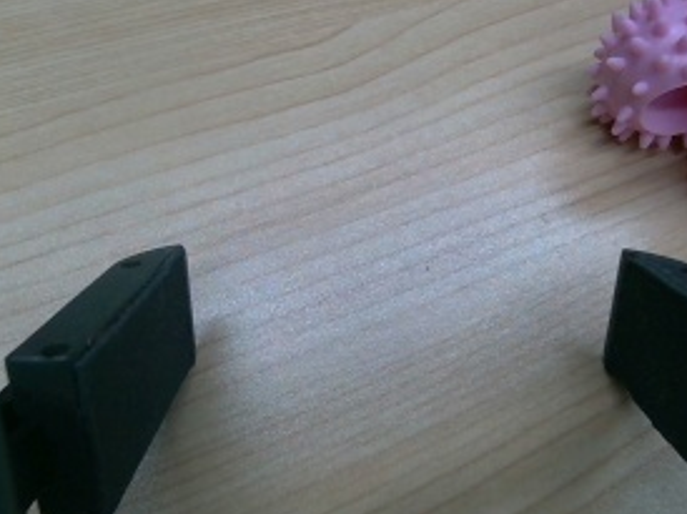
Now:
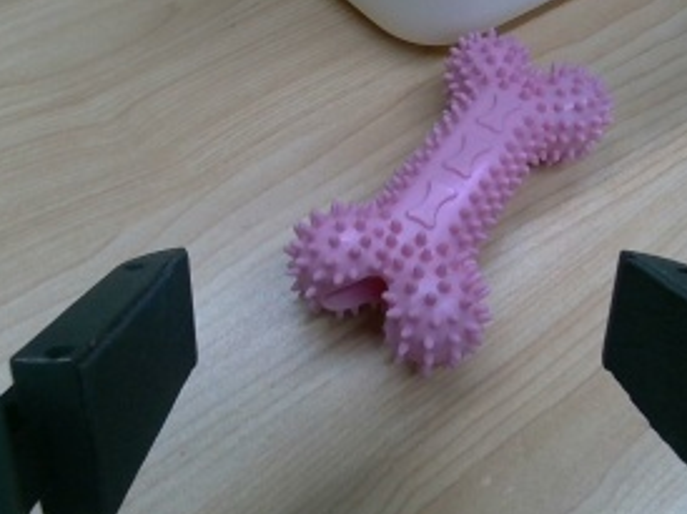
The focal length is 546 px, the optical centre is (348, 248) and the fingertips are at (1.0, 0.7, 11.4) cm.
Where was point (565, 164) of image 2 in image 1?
out of view
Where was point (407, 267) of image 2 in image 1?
out of view
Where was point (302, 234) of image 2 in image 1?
[621, 25]
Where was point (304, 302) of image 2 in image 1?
[593, 126]
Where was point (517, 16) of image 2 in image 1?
out of view
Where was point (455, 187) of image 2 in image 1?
out of view
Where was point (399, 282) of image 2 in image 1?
out of view
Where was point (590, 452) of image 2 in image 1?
out of view
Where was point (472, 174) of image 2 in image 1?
out of view
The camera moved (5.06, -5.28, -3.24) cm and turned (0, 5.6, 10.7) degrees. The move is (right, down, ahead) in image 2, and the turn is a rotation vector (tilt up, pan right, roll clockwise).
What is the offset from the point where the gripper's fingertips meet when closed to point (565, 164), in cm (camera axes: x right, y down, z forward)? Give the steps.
In image 1: out of view, so can't triangulate
Depth by eye ≈ 19.2 cm
Right of the camera = (x − centre x) × depth / focal length = (565 − 348) × 19.2 / 546 = 7.6 cm
Down from the camera = (y − centre y) × depth / focal length = (164 − 248) × 19.2 / 546 = -3.0 cm
Offset = (right, down, depth) − fingertips = (7.6, -3.0, 19.2) − (1.0, 0.7, 11.4) = (6.6, -3.7, 7.8) cm
Between the fingers? no
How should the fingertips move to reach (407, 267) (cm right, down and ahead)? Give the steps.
In image 1: out of view, so can't triangulate
Depth by eye ≈ 14.0 cm
Right of the camera = (x − centre x) × depth / focal length = (407 − 348) × 14.0 / 546 = 1.5 cm
Down from the camera = (y − centre y) × depth / focal length = (267 − 248) × 14.0 / 546 = 0.5 cm
Offset = (right, down, depth) − fingertips = (1.5, 0.5, 14.0) − (1.0, 0.7, 11.4) = (0.5, -0.2, 2.6) cm
Between the fingers? no
